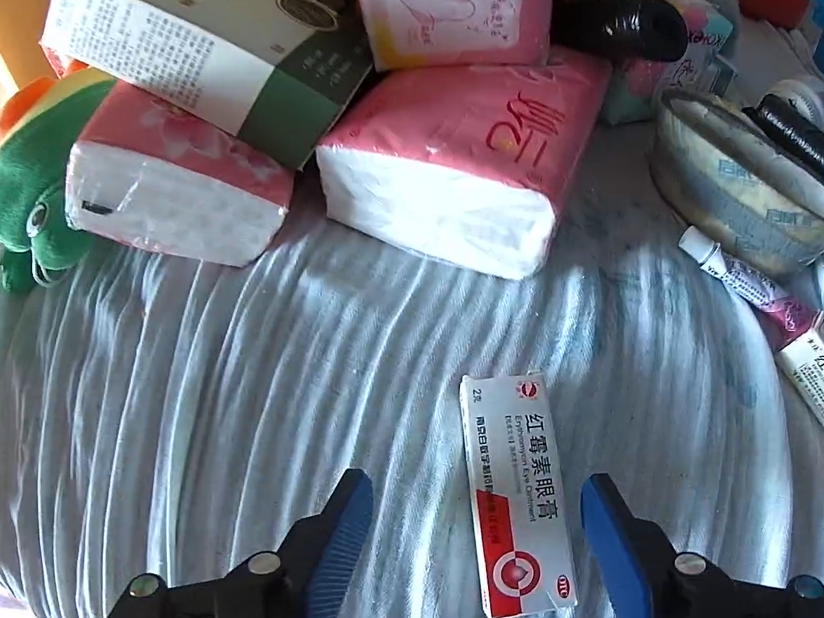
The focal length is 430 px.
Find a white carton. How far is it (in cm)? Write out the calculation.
Pixel: (518, 501)
Edges: (471, 499), (564, 488)
Apparent size = √((564 - 471)² + (499 - 488)²) = 94 px
Real size ≈ 3.0 cm
Depth = focal length × real size / apparent size = 430 × 3.0 / 94 = 13.7 cm
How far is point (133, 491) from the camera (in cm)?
12.8
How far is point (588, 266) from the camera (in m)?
0.171
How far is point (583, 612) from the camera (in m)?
0.127
